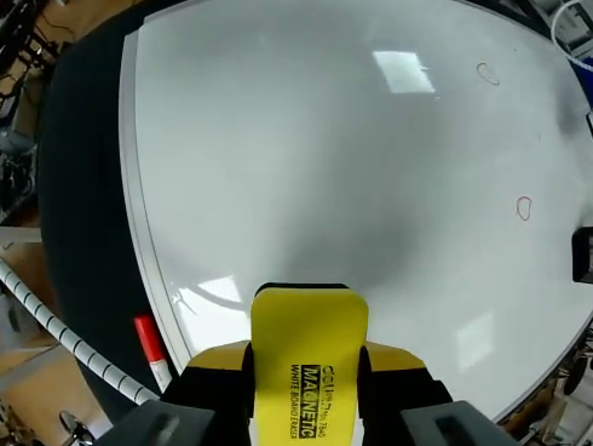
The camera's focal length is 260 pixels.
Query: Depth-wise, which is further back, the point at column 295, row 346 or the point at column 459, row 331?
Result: point at column 459, row 331
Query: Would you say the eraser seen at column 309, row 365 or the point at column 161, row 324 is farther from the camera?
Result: point at column 161, row 324
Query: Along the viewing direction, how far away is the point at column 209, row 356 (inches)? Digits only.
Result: 3.2
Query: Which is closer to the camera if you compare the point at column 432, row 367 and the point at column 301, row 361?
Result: point at column 301, row 361
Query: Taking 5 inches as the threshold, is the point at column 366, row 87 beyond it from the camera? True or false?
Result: true
